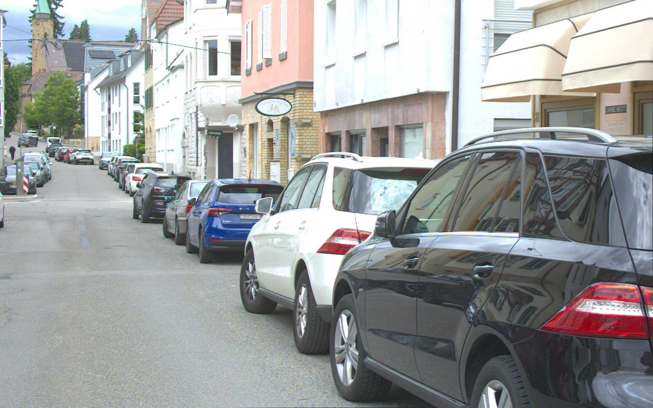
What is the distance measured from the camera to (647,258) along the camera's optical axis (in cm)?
449

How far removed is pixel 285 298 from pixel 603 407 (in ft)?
23.3

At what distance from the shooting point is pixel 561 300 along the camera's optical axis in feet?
15.1

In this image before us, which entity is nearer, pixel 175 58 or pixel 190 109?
pixel 190 109

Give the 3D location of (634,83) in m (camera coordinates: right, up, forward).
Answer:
(2.81, 1.05, 10.57)

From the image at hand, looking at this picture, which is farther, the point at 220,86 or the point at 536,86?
the point at 220,86

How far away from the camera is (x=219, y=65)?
53614 mm

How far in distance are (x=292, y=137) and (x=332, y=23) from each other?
7126mm

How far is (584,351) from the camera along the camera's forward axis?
175 inches

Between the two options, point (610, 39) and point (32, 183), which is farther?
point (32, 183)

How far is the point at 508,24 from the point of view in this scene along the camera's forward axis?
19.9 m

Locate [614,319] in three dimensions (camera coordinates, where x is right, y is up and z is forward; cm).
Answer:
(108, -44, 436)

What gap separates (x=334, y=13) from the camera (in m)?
27.2

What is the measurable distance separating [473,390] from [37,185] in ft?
160

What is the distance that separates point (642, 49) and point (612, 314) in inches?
259

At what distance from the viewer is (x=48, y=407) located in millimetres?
7765

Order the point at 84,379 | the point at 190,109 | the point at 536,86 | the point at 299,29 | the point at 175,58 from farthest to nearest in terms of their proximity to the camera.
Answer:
the point at 175,58
the point at 190,109
the point at 299,29
the point at 536,86
the point at 84,379

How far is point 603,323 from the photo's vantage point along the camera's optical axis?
442cm

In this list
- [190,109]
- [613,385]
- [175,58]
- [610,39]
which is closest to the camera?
[613,385]

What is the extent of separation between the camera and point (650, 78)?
10.3 meters

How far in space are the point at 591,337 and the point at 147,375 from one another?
520 cm

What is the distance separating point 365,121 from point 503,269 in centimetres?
1959

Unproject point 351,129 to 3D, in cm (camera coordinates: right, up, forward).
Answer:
(60, 157, 2613)
